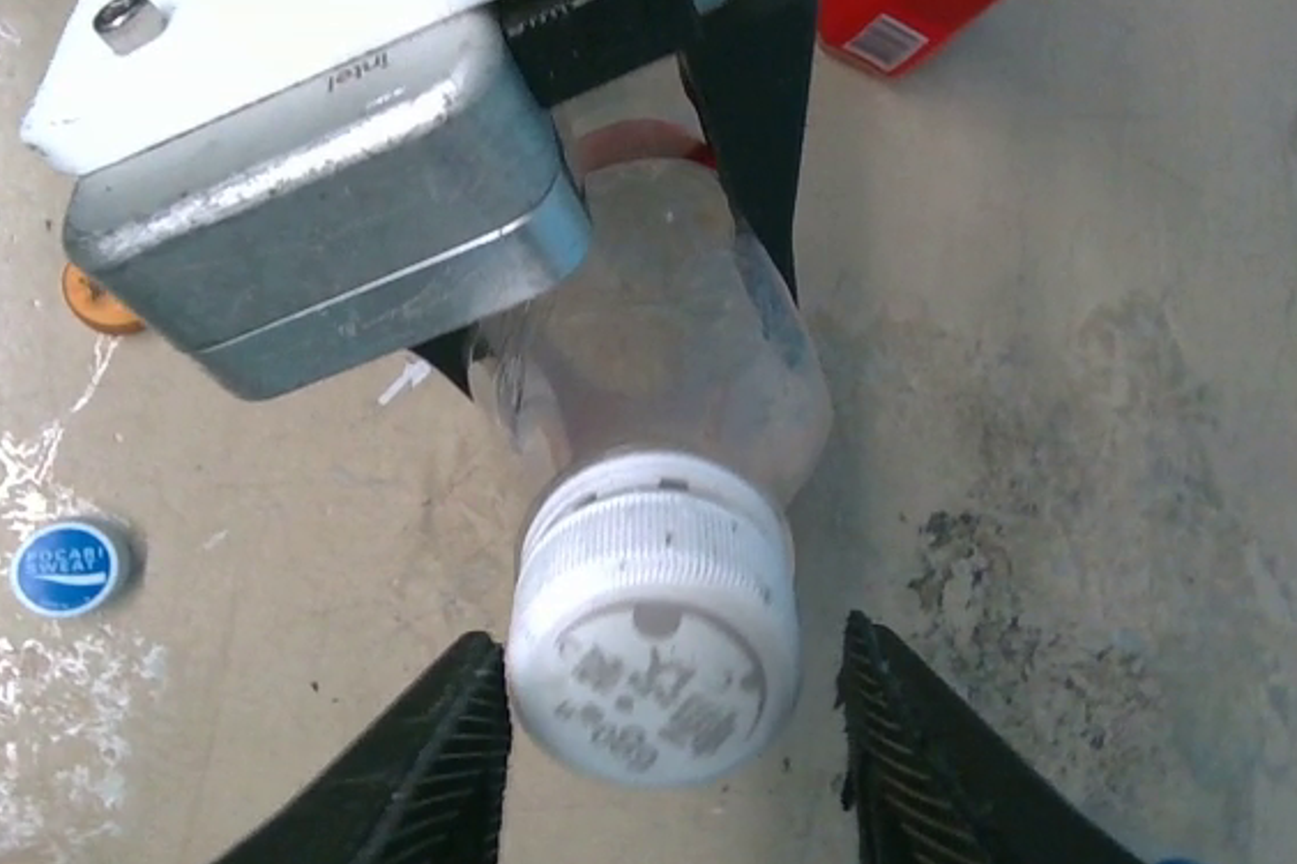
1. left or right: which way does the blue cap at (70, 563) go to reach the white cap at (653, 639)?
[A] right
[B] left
A
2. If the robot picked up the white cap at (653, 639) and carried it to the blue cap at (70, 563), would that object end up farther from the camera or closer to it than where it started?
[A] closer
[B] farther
B
